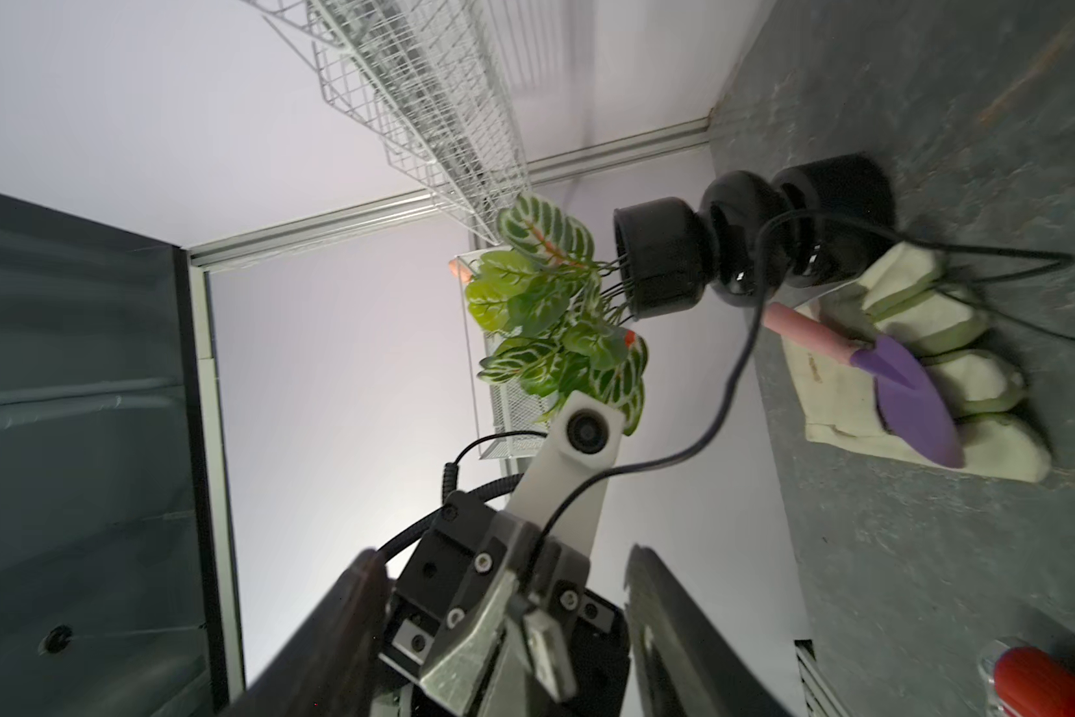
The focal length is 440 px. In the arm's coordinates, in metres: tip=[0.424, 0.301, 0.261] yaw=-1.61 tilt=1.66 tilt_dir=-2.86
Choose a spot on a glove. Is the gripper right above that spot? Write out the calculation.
Glove: at (895, 301)
Spot straight below the gripper: right of the picture
Gap right in the picture ≈ 0.167 m, after correcting for the viewing angle (in raw pixels, the point is left of the landing spot)
Gap up in the picture ≈ -0.195 m
Picture right, in the arm's axes = (cos(yaw), sin(yaw)) = (cos(-1.61), sin(-1.61)) = (-0.039, -0.999)
Picture up, in the arm's axes = (-sin(yaw), cos(yaw)) = (0.999, -0.039)
Move = gap right × picture right + gap up × picture up = 0.167 × (-0.039, -0.999) + (-0.195) × (0.999, -0.039) = (-0.201, -0.159) m
Target = tip + move = (0.424, 0.301) + (-0.201, -0.159) = (0.223, 0.142) m
Distance to move = √((-0.201)² + (-0.159)²) = 0.256 m
Lined up (within 0.02 m)? 0.256 ≥ 0.02, so no
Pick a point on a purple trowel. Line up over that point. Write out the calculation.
Purple trowel: at (908, 398)
Spot straight below the gripper: right of the picture
Gap right in the picture ≈ 0.212 m, after correcting for the viewing angle (in raw pixels, the point is left of the landing spot)
Gap up in the picture ≈ -0.151 m
Picture right, in the arm's axes = (cos(yaw), sin(yaw)) = (cos(-1.61), sin(-1.61)) = (-0.039, -0.999)
Picture up, in the arm's axes = (-sin(yaw), cos(yaw)) = (0.999, -0.039)
Move = gap right × picture right + gap up × picture up = 0.212 × (-0.039, -0.999) + (-0.151) × (0.999, -0.039) = (-0.159, -0.206) m
Target = tip + move = (0.424, 0.301) + (-0.159, -0.206) = (0.265, 0.095) m
Distance to move = √((-0.159)² + (-0.206)²) = 0.260 m
Already lined up (within 0.02 m)? 0.260 ≥ 0.02, so no
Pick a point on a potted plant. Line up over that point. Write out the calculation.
Potted plant: at (535, 295)
Spot straight below the gripper: right of the picture
Gap right in the picture ≈ 0.107 m, after correcting for the viewing angle (in raw pixels, the point is left of the landing spot)
Gap up in the picture ≈ -0.205 m
Picture right, in the arm's axes = (cos(yaw), sin(yaw)) = (cos(-1.61), sin(-1.61)) = (-0.039, -0.999)
Picture up, in the arm's axes = (-sin(yaw), cos(yaw)) = (0.999, -0.039)
Move = gap right × picture right + gap up × picture up = 0.107 × (-0.039, -0.999) + (-0.205) × (0.999, -0.039) = (-0.209, -0.099) m
Target = tip + move = (0.424, 0.301) + (-0.209, -0.099) = (0.215, 0.202) m
Distance to move = √((-0.209)² + (-0.099)²) = 0.231 m
Already lined up (within 0.02 m)? 0.231 ≥ 0.02, so no
